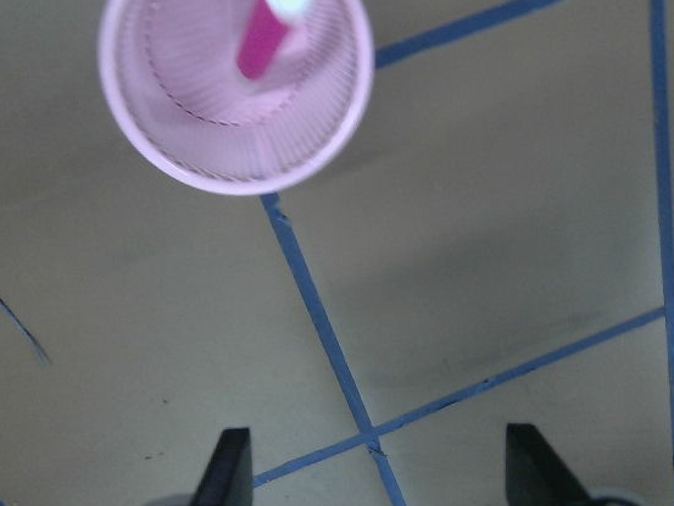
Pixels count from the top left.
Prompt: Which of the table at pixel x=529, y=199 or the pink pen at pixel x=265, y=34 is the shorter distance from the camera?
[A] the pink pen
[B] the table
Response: [A] the pink pen

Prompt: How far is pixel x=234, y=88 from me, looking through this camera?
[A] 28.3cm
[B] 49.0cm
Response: [A] 28.3cm

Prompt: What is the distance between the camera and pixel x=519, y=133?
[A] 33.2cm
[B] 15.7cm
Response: [A] 33.2cm

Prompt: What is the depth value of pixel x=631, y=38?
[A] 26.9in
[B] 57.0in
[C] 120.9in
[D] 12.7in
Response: [D] 12.7in

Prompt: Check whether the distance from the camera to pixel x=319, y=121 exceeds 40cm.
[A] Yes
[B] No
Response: [B] No

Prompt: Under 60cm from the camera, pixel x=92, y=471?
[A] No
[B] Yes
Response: [B] Yes

